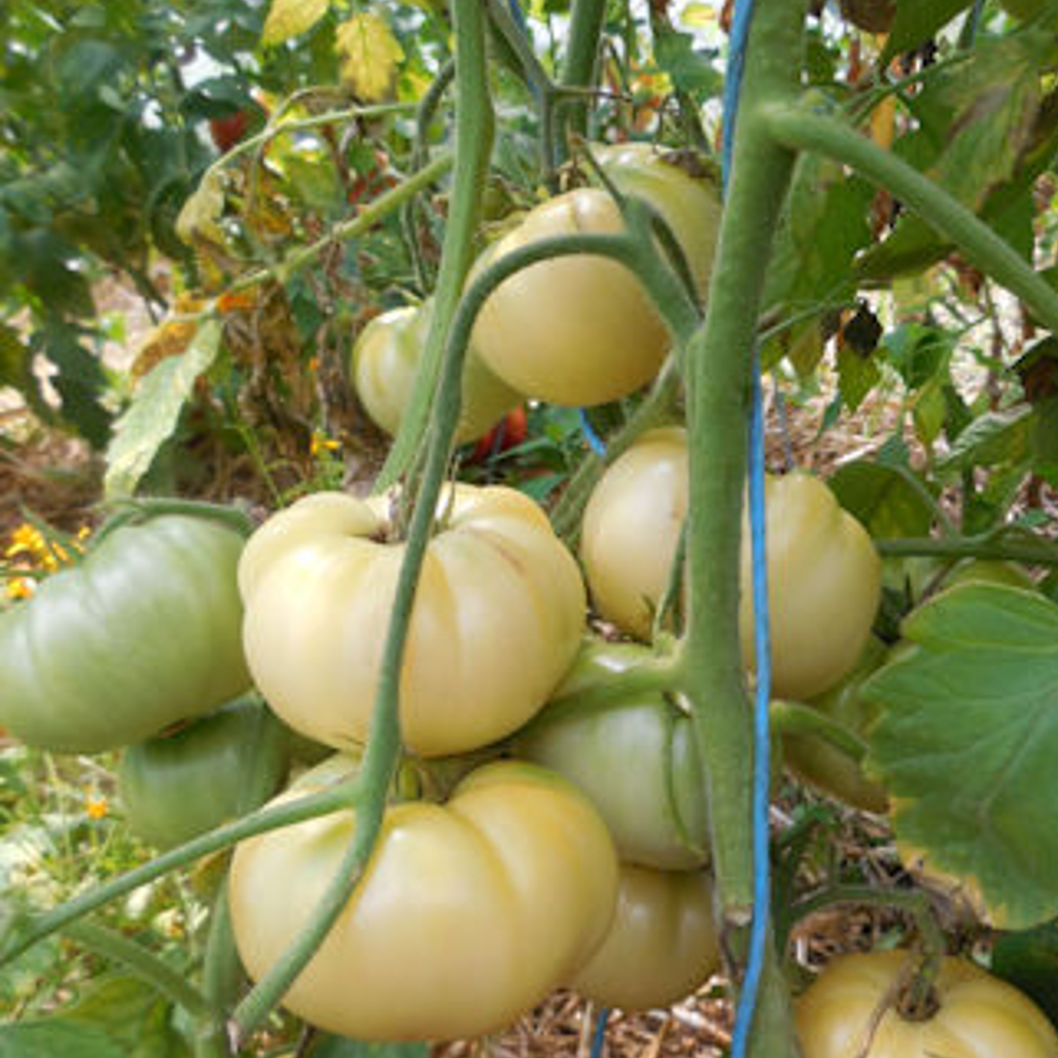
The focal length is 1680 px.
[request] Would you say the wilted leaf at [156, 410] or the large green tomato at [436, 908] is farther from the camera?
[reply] For the wilted leaf at [156, 410] versus the large green tomato at [436, 908], the deeper object is the wilted leaf.
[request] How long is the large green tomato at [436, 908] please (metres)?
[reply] The longest visible dimension of the large green tomato at [436, 908] is 0.092 m.
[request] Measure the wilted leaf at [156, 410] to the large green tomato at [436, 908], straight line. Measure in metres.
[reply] As the crow flies, the wilted leaf at [156, 410] to the large green tomato at [436, 908] is 0.219 m.
